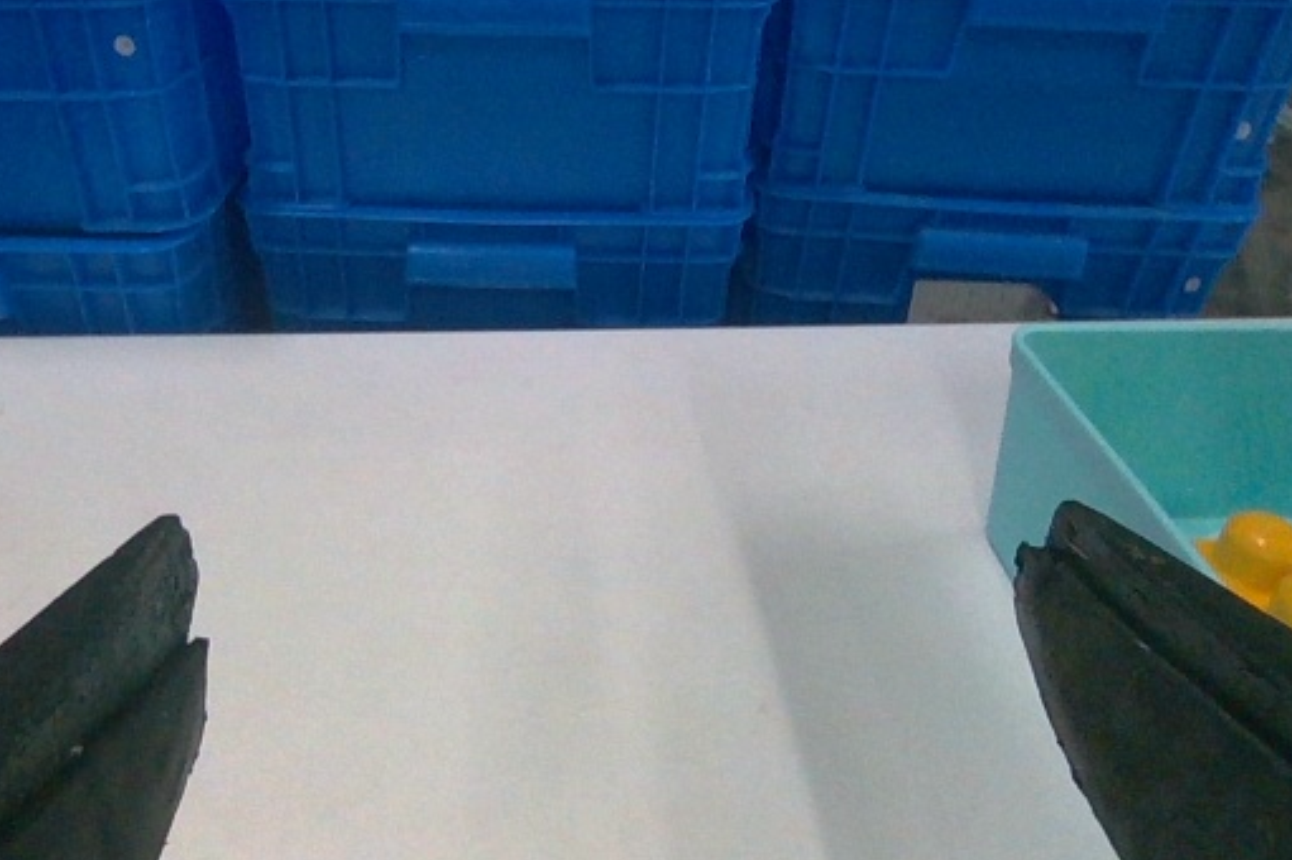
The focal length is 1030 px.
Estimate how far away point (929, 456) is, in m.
0.499
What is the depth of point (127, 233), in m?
0.580
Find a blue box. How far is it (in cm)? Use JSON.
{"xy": [554, 69], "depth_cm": 57.0}
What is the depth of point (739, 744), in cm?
36.0
